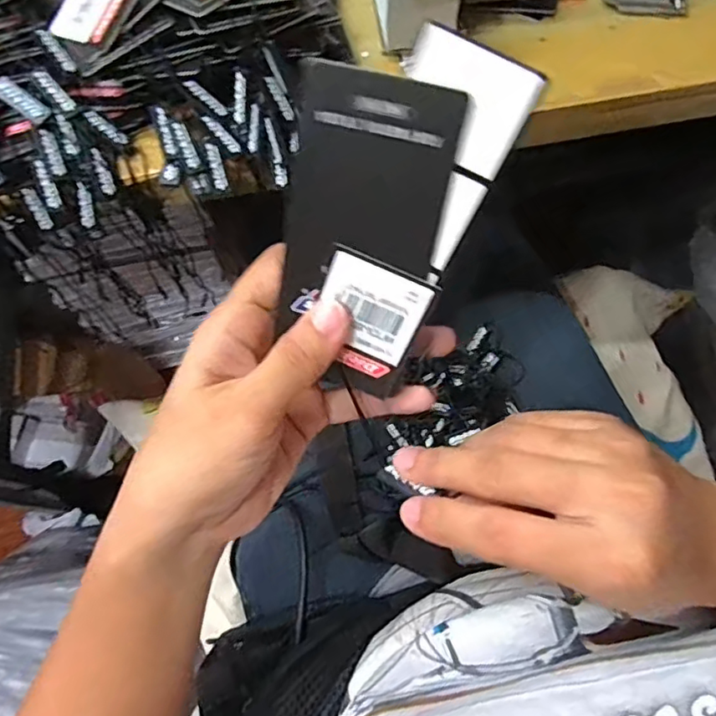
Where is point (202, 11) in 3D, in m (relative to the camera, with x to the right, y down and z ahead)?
(-0.071, -0.160, 0.264)

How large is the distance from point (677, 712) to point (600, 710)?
0.080 feet

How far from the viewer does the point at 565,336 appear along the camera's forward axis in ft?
1.510

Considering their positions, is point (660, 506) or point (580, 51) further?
point (580, 51)

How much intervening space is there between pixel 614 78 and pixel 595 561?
0.269 metres

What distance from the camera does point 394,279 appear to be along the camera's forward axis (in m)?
0.198

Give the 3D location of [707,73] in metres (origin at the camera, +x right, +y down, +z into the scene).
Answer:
(0.196, -0.160, 0.320)

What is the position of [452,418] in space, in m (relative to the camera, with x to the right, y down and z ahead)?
(0.066, 0.041, 0.412)

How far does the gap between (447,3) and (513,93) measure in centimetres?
16.9

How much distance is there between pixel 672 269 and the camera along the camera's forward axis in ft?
3.064

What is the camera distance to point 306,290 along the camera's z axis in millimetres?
205

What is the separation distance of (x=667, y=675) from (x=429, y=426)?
0.222 m

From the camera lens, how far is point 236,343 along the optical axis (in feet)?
0.666

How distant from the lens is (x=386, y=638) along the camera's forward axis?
1.037ft

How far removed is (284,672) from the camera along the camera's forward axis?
0.335 metres

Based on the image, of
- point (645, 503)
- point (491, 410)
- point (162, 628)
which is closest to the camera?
point (645, 503)

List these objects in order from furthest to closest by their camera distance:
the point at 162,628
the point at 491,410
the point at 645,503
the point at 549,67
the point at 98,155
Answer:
the point at 491,410 > the point at 549,67 > the point at 98,155 > the point at 162,628 > the point at 645,503

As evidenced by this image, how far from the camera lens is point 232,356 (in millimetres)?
202

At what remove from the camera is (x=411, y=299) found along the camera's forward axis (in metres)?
0.199

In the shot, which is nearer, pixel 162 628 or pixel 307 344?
pixel 307 344

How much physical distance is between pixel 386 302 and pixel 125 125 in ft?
0.627
